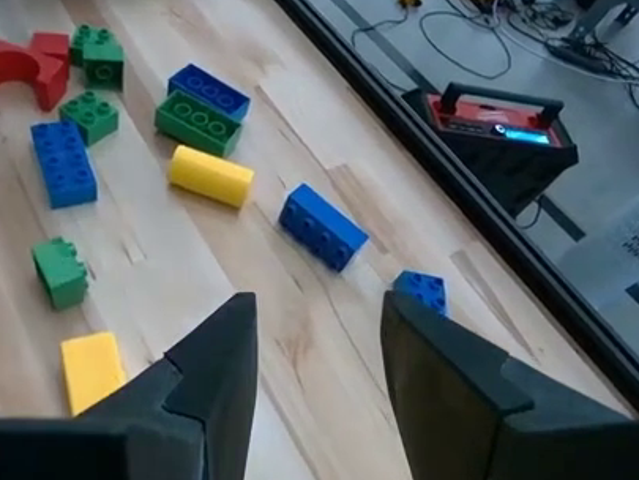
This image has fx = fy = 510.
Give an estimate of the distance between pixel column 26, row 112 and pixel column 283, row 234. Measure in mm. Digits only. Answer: 225
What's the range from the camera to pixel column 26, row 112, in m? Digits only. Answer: 0.379
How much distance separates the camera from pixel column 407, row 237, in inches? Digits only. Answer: 17.1
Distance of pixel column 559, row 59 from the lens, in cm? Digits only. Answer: 283.8
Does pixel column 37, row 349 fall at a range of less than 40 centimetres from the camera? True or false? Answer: true
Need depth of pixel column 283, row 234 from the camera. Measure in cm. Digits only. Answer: 39.5
